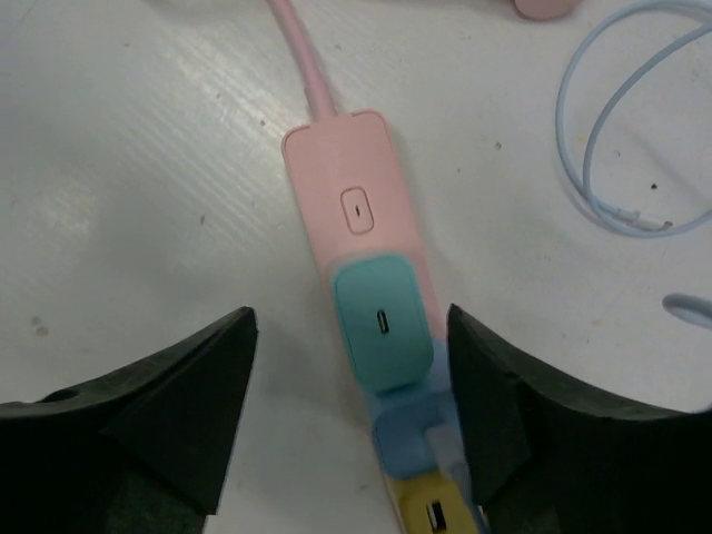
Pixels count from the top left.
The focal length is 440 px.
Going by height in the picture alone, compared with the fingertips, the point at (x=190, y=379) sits lower.
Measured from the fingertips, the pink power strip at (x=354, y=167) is 6 cm away.
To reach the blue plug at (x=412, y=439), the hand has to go right.
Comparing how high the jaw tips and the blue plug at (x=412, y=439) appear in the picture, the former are higher.
